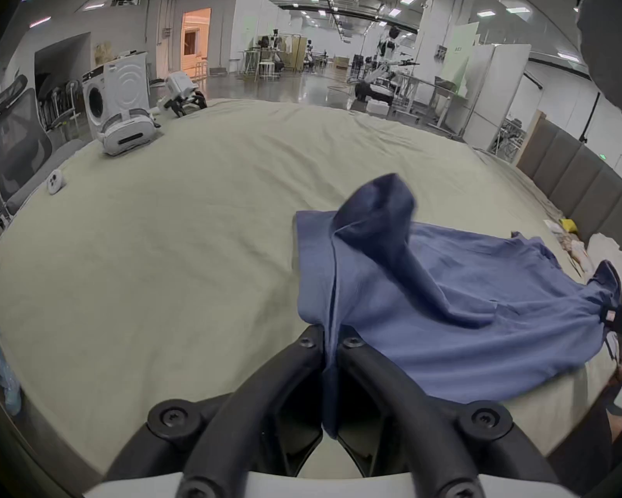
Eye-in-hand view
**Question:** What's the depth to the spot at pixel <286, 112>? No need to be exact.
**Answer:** About 27 in

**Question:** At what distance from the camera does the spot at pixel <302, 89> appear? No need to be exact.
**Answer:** About 141 in

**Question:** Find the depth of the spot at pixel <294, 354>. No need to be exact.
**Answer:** About 3 in

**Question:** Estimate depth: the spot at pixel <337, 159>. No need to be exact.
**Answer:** About 18 in

